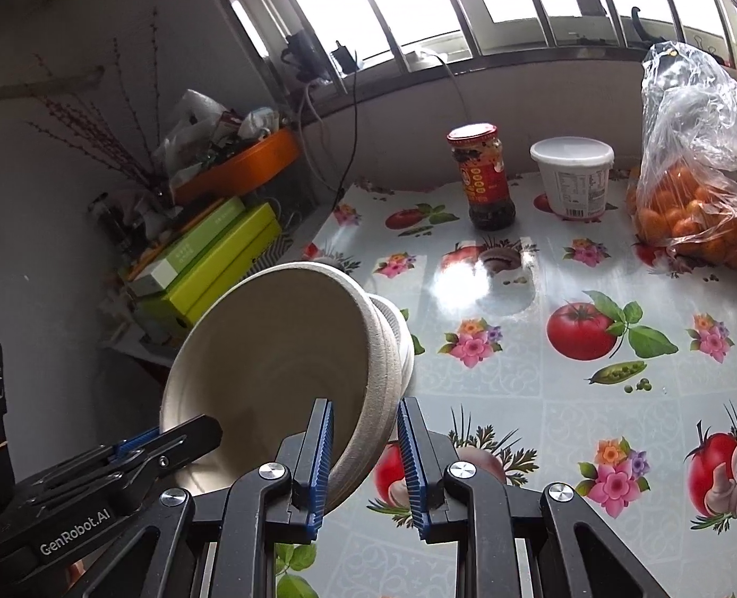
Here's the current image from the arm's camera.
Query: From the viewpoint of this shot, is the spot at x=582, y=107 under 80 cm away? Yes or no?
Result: yes
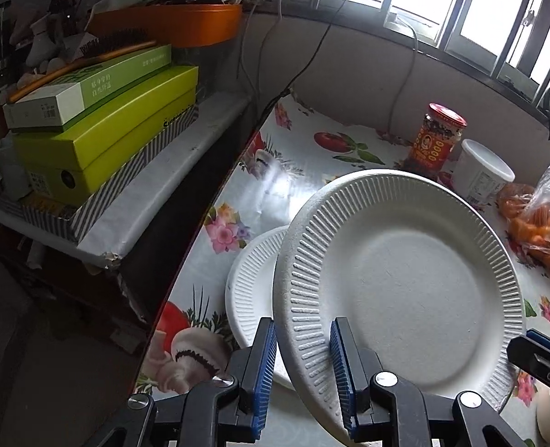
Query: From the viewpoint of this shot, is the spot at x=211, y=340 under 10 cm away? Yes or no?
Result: no
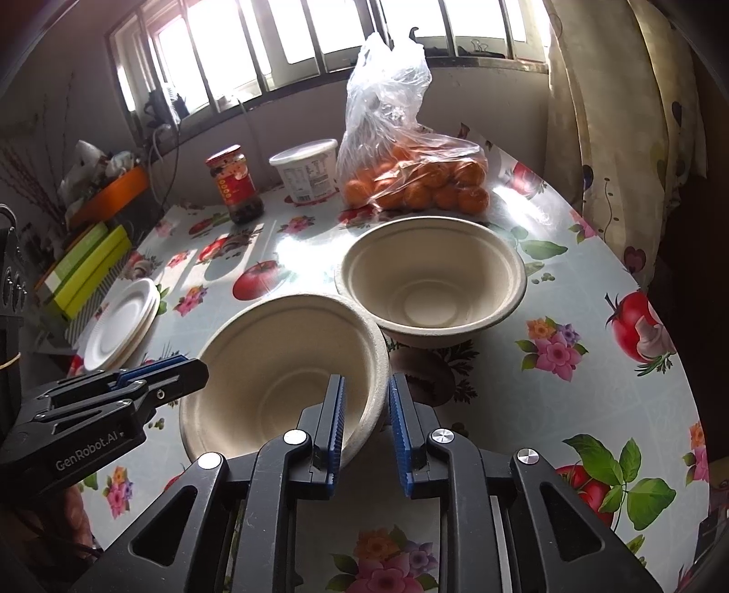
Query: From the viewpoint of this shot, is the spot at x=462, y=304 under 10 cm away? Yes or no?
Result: no
